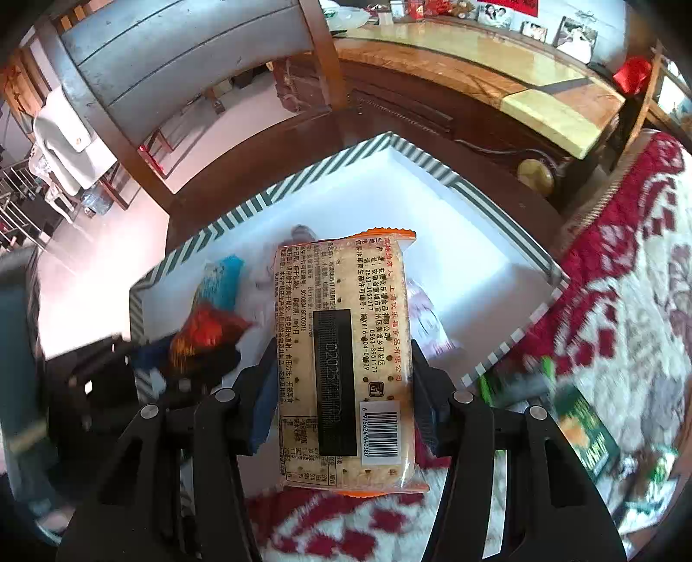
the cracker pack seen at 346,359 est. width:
5cm.
